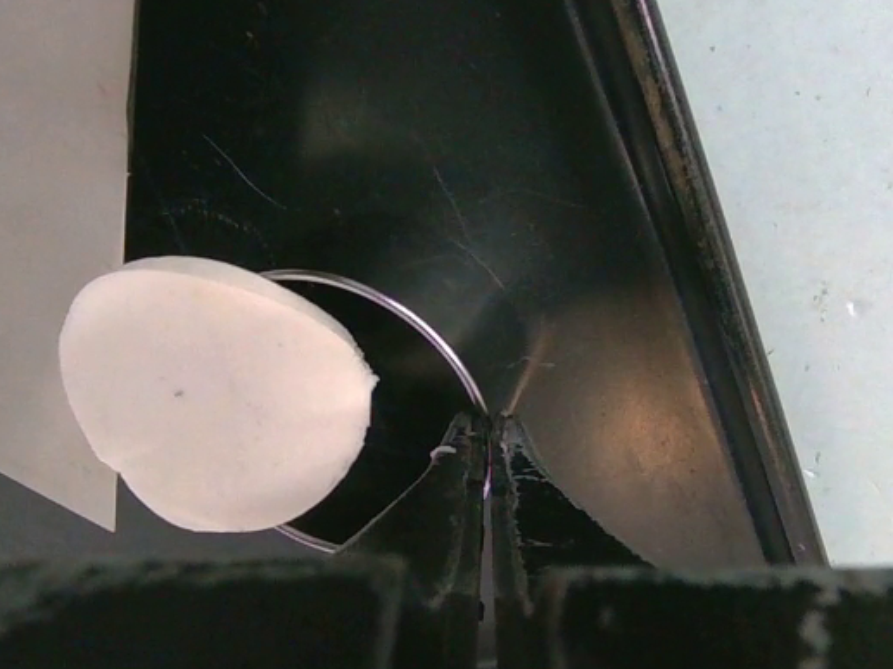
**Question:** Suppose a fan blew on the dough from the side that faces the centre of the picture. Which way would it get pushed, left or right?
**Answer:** Left

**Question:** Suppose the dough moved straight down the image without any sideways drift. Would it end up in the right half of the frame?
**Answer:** No

